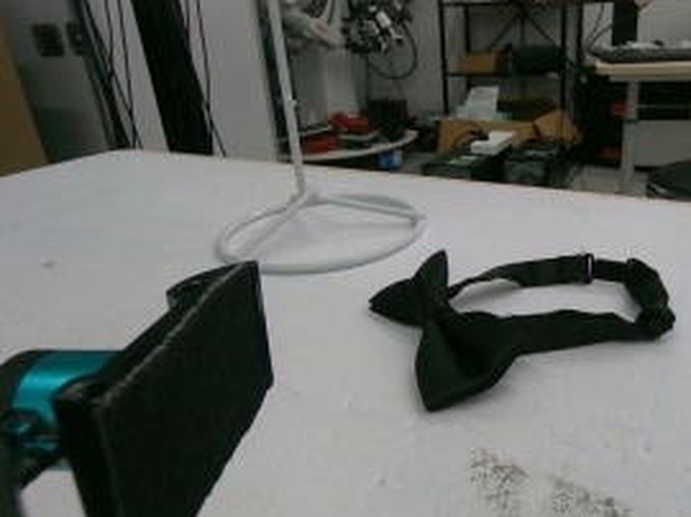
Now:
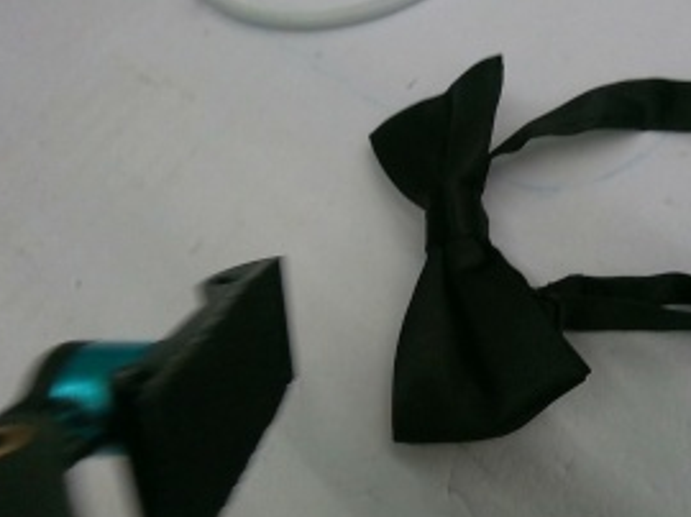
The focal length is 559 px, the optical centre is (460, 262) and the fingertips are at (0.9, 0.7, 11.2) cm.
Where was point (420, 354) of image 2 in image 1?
[433, 363]
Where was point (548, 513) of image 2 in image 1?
[530, 426]
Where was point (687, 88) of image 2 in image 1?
[540, 263]
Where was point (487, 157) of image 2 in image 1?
[446, 291]
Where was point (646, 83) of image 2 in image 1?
[520, 264]
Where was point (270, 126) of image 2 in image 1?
[296, 309]
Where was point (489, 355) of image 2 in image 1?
[475, 346]
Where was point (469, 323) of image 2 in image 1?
[460, 339]
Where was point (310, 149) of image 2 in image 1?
[328, 314]
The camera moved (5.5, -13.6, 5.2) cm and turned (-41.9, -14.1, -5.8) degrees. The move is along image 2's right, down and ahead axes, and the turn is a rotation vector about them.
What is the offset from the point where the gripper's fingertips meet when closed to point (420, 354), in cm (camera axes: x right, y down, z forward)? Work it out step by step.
Match in image 1: (433, 363)
Lens distortion: small
Without the rotation = (433, 363) rotated by (41.9, 14.1, 5.8) degrees = (598, -83)
Disparity in y = -83 - 354 = -437 px
Pixels from centre = -83 - 262 = -345 px
Depth = (focal length * move down - pixels from centre * move ahead) / disparity = (559 * (-13.6) - (-345) * 5.2) / (-437) = (-7602.4 - (-1794)) / (-437) = -5808.4 / (-437) = 13.3 cm
Right of the camera = (x - centre x) * depth / focal length = (420 - 460) * 13.3 / 559 = -1.0 cm
Down from the camera = (y - centre y) * depth / focal length = (354 - 262) * 13.3 / 559 = 2.2 cm
From the fingertips = (right, down, depth) - fingertips = (-1.0, 2.2, 13.3) - (0.9, 0.7, 11.2) = (-1.9, 1.5, 2.1) cm
If I closed now, would that point be between the fingertips? no
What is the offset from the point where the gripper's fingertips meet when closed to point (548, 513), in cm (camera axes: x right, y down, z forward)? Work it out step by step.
Match in image 1: (530, 426)
Lens distortion: small
Without the rotation = (530, 426) rotated by (41.9, 14.1, 5.8) degrees = (696, 6)
Disparity in y = 6 - 513 = -507 px
Pixels from centre = 6 - 262 = -256 px
Depth = (focal length * move down - pixels from centre * move ahead) / disparity = (559 * (-13.6) - (-256) * 5.2) / (-507) = (-7602.4 - (-1331.2)) / (-507) = -6271.2 / (-507) = 12.4 cm
Right of the camera = (x - centre x) * depth / focal length = (548 - 460) * 12.4 / 559 = 2.0 cm
Down from the camera = (y - centre y) * depth / focal length = (513 - 262) * 12.4 / 559 = 5.6 cm
From the fingertips = (right, down, depth) - fingertips = (2.0, 5.6, 12.4) - (0.9, 0.7, 11.2) = (1.1, 4.9, 1.2) cm
If I closed now, would that point be between the fingertips? no
